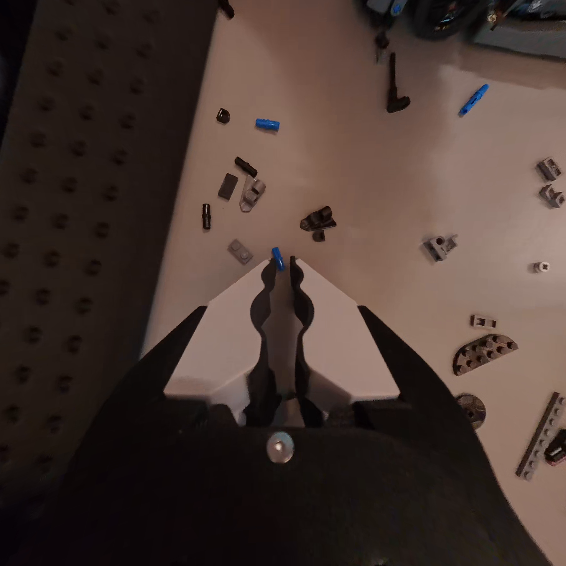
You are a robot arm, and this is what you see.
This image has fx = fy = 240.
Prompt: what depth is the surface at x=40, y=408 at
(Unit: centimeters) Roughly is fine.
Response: 13 cm

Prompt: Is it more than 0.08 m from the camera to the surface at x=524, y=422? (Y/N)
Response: Y

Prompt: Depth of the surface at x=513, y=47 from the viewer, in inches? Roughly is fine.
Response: 7 in

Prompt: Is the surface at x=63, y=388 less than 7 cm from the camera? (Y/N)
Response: N

